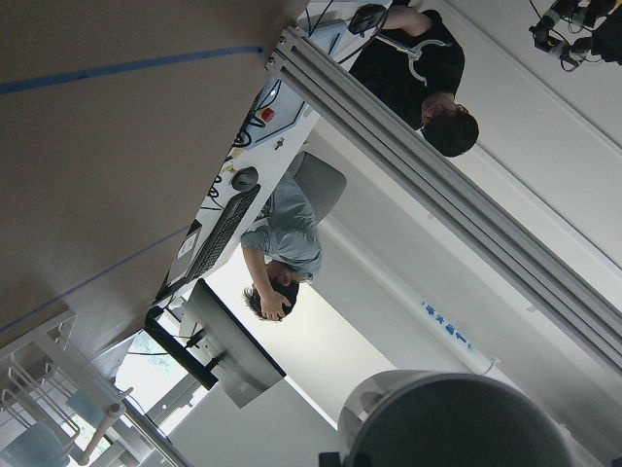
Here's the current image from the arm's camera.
Am I right that the spot at pixel (x=252, y=186) is closer to the camera than the spot at pixel (x=231, y=143), or not? (Y/N) N
Of the two, the spot at pixel (x=152, y=292) and the spot at pixel (x=310, y=183), which one is farther back? Reply in plain English. Comparing the spot at pixel (x=152, y=292) with the spot at pixel (x=310, y=183), the object at greater depth is the spot at pixel (x=310, y=183).
How far does the camera sit from the spot at pixel (x=285, y=204)? Reply in plain English. The spot at pixel (x=285, y=204) lies at roughly 6.4 ft from the camera.
Quick one: depth of the spot at pixel (x=75, y=146)? Reply in plain English. The spot at pixel (x=75, y=146) sits 1.4 ft from the camera.
What's the z-distance of the spot at pixel (x=520, y=51) from the camera? Reply in plain English. The spot at pixel (x=520, y=51) sits 7.0 ft from the camera.
Determine the distance from the spot at pixel (x=231, y=143) to the spot at pixel (x=152, y=292). Reply in plain English. Measured in 3D, the distance from the spot at pixel (x=231, y=143) to the spot at pixel (x=152, y=292) is 1.5 ft.
